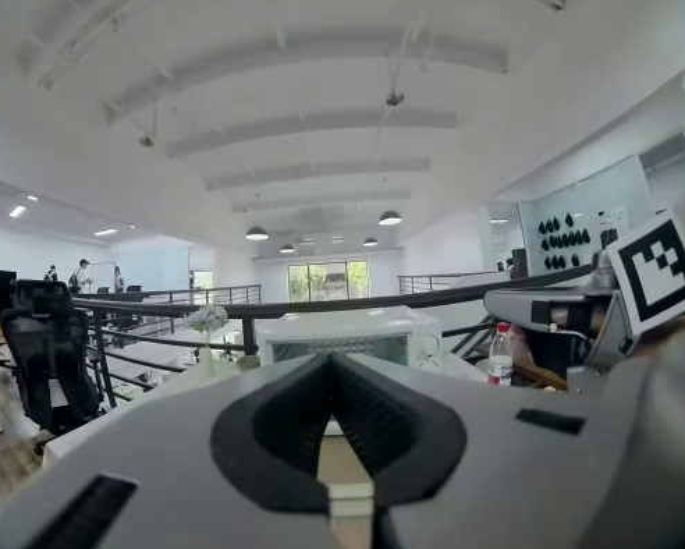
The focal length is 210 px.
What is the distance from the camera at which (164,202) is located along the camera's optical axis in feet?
10.47

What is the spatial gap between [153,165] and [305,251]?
15.233 feet

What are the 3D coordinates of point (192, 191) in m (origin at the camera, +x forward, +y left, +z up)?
(3.852, 3.417, 1.830)

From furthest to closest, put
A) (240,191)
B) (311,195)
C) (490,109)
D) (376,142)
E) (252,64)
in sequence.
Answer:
(311,195) > (240,191) > (376,142) > (490,109) > (252,64)

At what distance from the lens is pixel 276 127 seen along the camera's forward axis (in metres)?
2.84

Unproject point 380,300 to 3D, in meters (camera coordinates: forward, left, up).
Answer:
(1.059, -0.193, -0.131)

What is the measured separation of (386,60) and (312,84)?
100.8 centimetres

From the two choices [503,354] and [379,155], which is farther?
[379,155]

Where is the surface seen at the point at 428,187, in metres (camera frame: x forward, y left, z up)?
(4.767, -2.163, 2.109)

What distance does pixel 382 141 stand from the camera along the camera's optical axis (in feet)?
11.32

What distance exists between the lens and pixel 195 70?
1.40 meters

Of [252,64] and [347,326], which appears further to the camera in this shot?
[252,64]

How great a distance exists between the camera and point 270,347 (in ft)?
1.49

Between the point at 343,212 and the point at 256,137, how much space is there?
355.8 centimetres

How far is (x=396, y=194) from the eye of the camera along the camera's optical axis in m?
5.38

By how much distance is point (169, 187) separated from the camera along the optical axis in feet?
10.53

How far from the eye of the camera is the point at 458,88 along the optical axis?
2139mm

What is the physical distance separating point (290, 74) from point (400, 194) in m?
4.17

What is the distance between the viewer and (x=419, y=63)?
175.2cm

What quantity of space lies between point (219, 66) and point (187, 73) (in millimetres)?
435

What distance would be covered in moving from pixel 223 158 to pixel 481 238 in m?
5.27

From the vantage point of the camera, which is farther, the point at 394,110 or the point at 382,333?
the point at 394,110

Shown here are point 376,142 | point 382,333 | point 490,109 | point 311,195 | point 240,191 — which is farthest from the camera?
point 311,195
